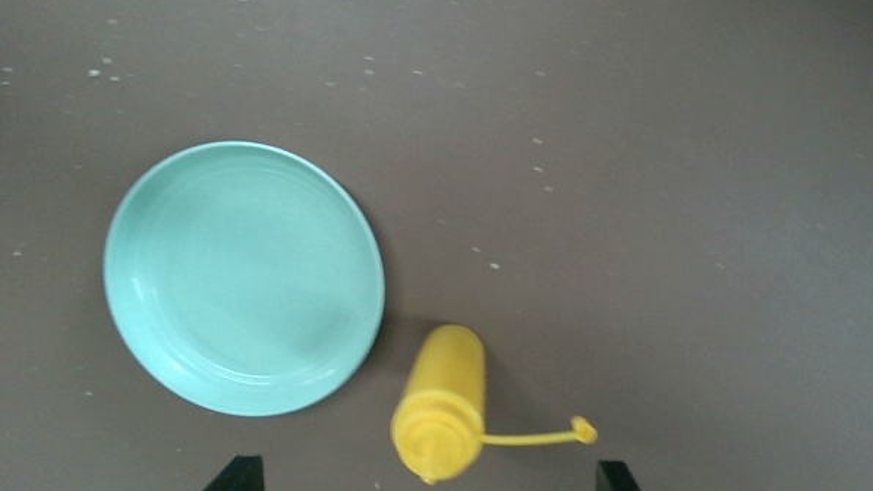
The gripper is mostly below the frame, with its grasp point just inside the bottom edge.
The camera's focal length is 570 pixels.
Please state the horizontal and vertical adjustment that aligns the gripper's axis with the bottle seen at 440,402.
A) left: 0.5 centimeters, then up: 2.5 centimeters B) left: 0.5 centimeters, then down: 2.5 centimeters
B
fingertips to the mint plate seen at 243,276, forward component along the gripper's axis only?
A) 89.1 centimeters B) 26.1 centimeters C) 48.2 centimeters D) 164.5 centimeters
B
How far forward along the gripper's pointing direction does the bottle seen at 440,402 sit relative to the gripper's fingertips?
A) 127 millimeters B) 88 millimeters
A
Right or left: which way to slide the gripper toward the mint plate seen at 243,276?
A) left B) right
A
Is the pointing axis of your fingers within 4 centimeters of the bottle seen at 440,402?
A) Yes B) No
A
